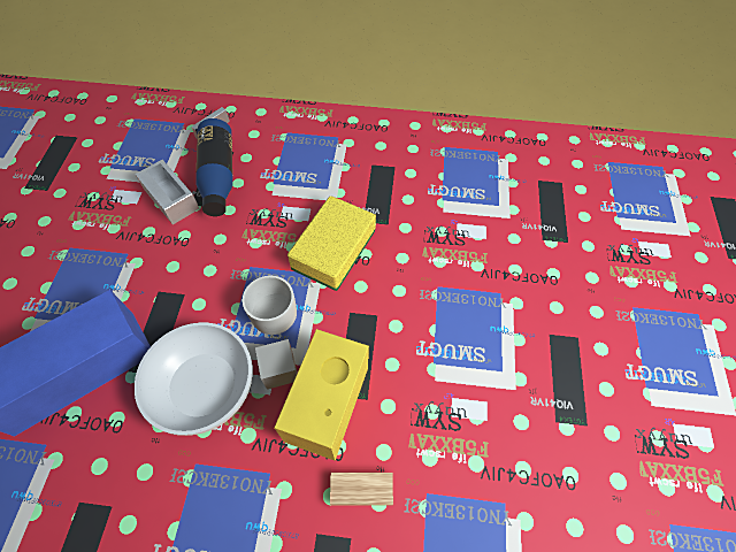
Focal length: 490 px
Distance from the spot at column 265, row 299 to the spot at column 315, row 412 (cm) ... 18.3
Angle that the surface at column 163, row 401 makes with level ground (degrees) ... 36
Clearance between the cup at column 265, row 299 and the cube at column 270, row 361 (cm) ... 2.4
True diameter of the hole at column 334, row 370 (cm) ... 2.9
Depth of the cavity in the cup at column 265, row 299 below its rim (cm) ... 3.9
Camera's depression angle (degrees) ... 60
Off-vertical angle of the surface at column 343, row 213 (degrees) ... 90
